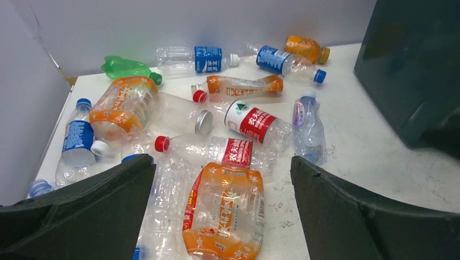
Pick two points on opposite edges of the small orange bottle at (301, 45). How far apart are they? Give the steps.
True size ≈ 11.8 cm
Endpoints: (286, 39), (327, 57)
Size in the image = √((327 - 286)² + (57 - 39)²) = 45 px
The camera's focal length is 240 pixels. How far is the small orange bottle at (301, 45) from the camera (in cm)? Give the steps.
Depth = focal length · true size / size in the image = 240 · 11.8 / 45 = 62.9 cm
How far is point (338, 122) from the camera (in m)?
0.51
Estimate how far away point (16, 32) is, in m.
0.51
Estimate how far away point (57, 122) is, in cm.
58.8
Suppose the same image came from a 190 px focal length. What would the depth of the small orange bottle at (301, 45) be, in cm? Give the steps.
Depth = focal length · true size / size in the image = 190 · 11.8 / 45 = 49.8 cm
